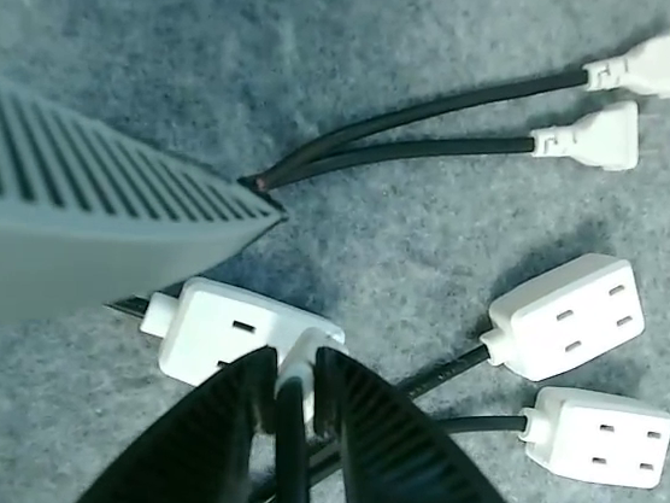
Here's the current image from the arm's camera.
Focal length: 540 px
### I need to know which of pixel (x=542, y=434) and pixel (x=299, y=466) is farther from the camera. Tell me briefly.
I'd go with pixel (x=542, y=434).

### Answer this for the image: pixel (x=565, y=391) closer to the camera than pixel (x=166, y=381)?
No

### Less than 3 inches between the lens and pixel (x=487, y=185)?
No

### Let me know the depth of pixel (x=363, y=164). Tell me briefly.
It's 7.1 inches away.

### depth from camera for pixel (x=309, y=135)
Tell me briefly.
Approximately 6.9 inches.

